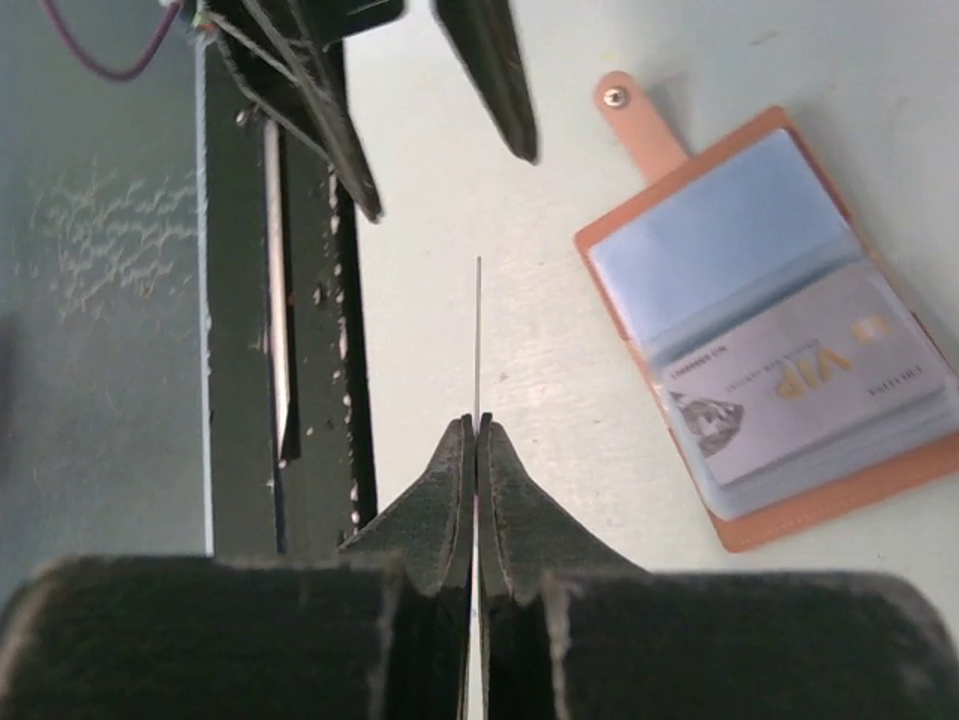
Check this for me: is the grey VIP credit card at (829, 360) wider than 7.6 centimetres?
No.
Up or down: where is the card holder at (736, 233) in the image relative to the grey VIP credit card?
Up.
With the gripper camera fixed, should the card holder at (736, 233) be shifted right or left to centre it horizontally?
Left.
